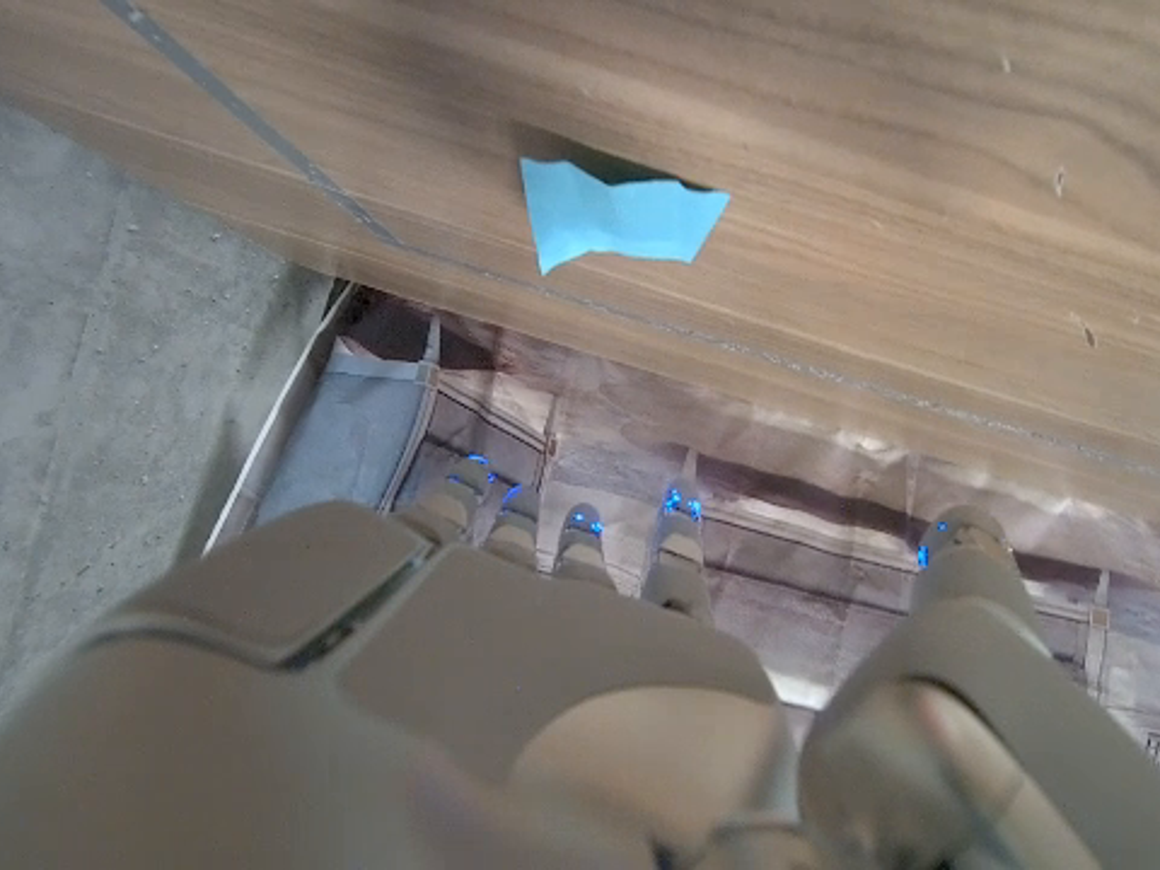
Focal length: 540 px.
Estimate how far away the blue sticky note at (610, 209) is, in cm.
22.0
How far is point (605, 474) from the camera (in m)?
0.667
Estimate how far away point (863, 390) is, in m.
0.429
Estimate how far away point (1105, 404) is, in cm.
29.8
